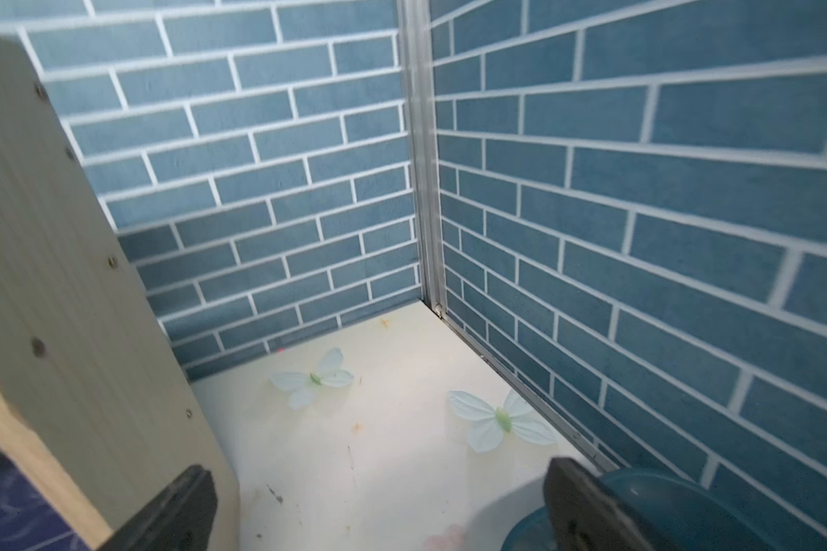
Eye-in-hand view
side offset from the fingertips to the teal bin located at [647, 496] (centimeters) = right: 20.4
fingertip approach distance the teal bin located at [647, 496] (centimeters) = 10.0
